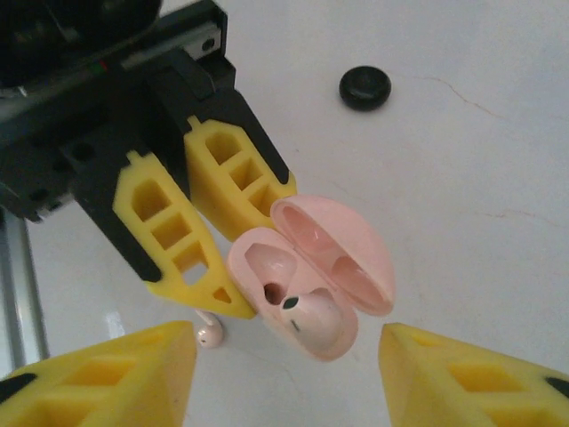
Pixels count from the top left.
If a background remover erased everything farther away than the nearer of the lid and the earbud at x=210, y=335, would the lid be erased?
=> no
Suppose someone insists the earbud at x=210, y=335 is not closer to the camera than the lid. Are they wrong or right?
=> right
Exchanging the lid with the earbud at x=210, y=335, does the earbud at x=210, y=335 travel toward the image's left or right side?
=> right
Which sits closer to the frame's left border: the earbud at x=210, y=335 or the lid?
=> the earbud
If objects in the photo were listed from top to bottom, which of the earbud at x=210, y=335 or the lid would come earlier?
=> the lid
